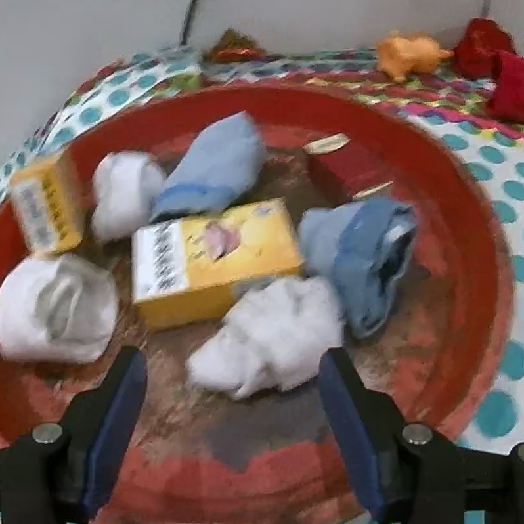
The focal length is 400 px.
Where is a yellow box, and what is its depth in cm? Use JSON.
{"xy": [192, 265], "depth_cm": 20.8}
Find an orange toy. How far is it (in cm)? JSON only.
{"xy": [400, 55], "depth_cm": 35.0}
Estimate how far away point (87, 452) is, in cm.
7.0
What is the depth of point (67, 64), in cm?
50.6
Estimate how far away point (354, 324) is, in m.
0.186
